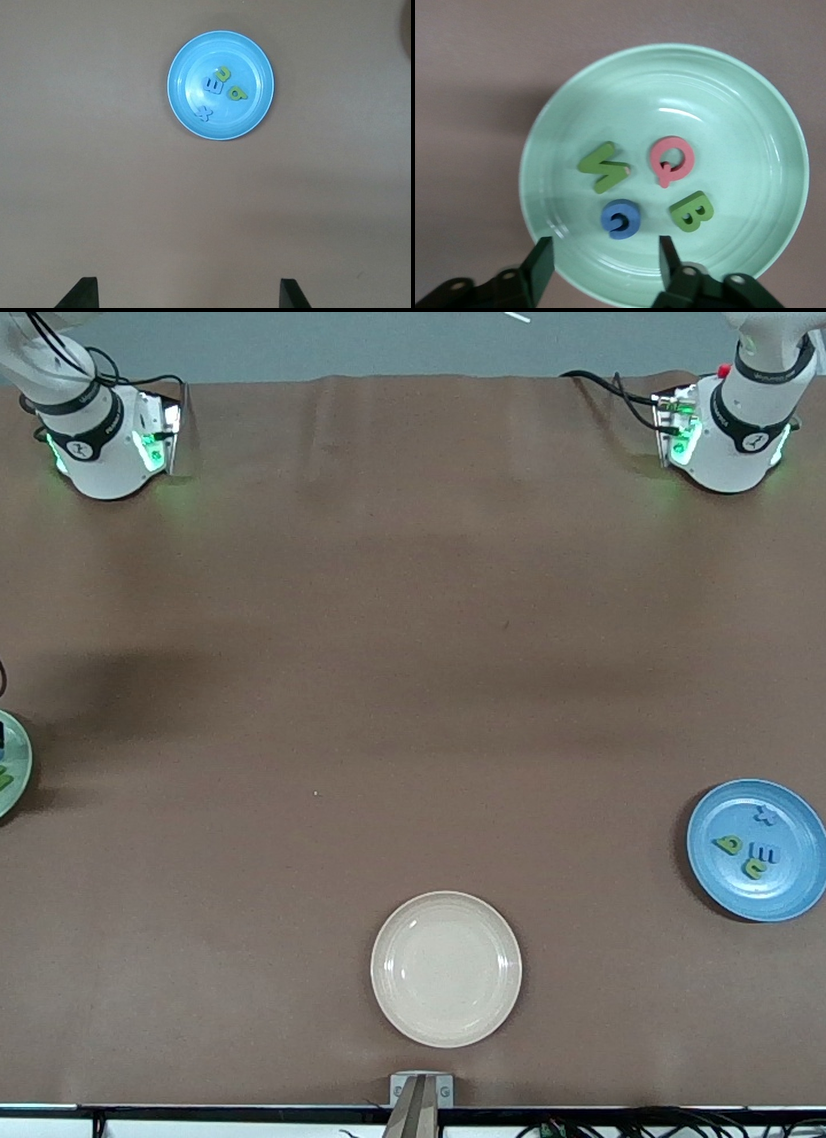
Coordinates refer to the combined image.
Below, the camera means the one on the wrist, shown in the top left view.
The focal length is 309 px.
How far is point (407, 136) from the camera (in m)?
0.601
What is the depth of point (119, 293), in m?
0.680
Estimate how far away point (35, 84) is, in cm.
61.2
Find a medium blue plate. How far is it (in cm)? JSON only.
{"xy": [253, 62], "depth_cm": 57.7}
